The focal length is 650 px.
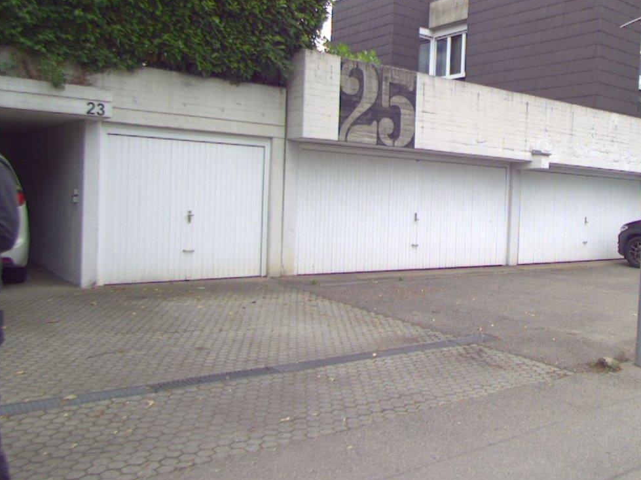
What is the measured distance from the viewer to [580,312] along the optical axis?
7.90 metres

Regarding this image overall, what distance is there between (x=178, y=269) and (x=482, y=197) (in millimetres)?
6334

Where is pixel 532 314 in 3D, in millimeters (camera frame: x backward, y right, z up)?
(-7816, 2623, -889)

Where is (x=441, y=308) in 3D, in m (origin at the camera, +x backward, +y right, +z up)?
(-8.12, 1.53, -0.84)

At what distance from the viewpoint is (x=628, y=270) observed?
12.6 metres

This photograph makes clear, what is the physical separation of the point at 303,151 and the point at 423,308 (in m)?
3.84

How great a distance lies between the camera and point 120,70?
9074 mm

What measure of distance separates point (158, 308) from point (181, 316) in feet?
1.66

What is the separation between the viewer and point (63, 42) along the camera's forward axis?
8689 mm

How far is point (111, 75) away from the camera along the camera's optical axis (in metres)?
9.02

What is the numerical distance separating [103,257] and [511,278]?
20.9 feet

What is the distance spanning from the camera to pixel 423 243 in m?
12.3

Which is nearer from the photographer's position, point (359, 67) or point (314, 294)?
point (314, 294)

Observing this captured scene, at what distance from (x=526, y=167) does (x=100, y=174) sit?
8763 mm

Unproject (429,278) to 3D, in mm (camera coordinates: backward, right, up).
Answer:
(-10697, 1820, -620)

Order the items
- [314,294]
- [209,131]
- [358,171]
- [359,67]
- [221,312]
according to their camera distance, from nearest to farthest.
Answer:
[221,312] < [314,294] < [209,131] < [359,67] < [358,171]

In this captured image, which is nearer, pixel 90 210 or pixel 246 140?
pixel 90 210

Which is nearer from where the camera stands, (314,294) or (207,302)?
(207,302)

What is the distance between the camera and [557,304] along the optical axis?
849 cm

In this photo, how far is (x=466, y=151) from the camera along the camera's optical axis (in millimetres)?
11997

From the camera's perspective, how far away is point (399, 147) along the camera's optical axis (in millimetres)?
11760

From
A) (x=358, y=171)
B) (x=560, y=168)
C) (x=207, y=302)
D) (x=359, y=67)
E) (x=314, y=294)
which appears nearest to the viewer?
(x=207, y=302)

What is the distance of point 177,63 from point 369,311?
177 inches
